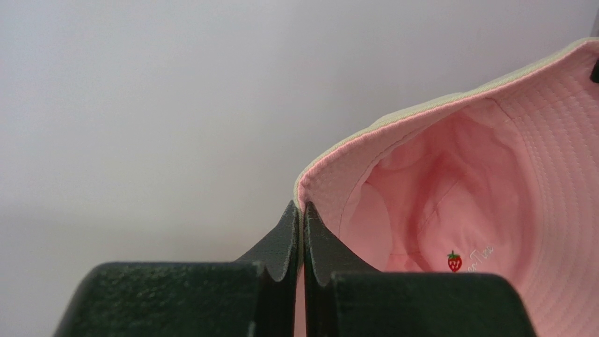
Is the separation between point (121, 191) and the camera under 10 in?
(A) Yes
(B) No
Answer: B
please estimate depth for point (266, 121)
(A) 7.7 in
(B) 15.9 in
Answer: B
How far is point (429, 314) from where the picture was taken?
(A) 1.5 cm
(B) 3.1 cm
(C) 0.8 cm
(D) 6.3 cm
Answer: B
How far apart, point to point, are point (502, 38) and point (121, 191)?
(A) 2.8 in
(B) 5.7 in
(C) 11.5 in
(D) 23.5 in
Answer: D
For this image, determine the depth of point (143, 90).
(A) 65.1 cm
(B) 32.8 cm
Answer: B
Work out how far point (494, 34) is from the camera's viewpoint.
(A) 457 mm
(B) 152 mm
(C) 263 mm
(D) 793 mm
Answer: A
